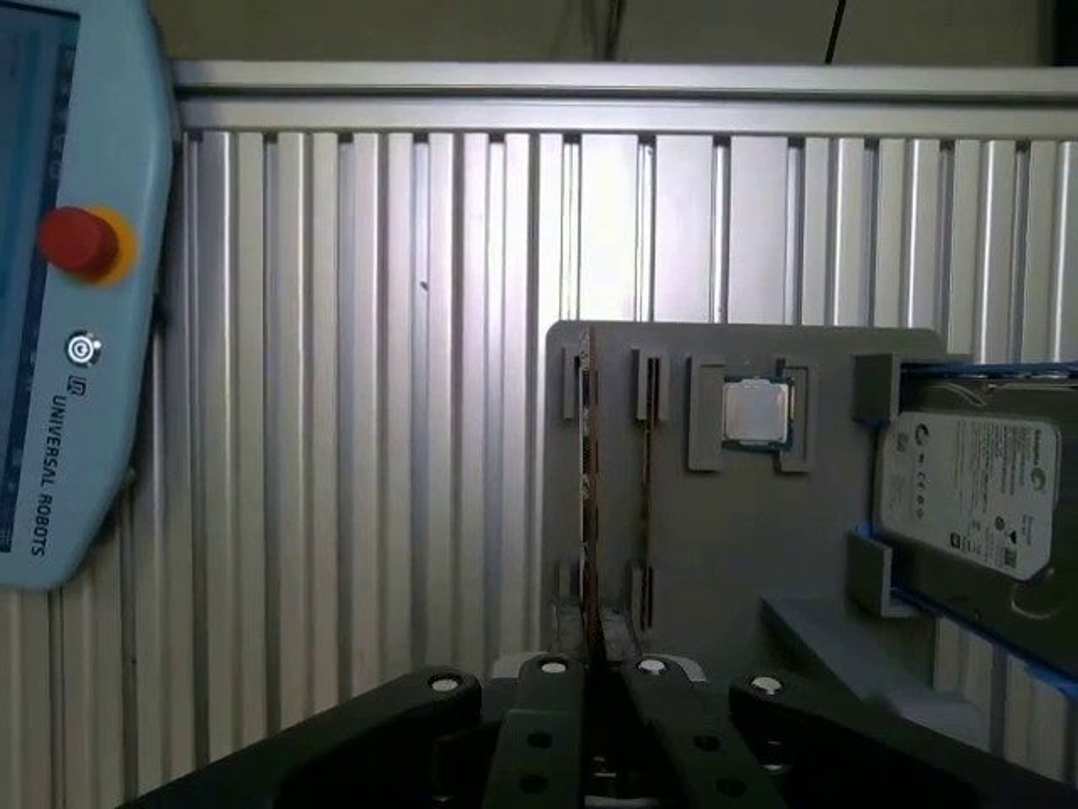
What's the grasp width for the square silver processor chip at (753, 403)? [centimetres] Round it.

3 cm

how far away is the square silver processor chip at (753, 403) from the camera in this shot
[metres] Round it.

0.34 m

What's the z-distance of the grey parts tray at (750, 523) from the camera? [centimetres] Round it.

35 cm

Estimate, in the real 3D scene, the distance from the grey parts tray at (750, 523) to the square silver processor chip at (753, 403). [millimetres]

63 mm

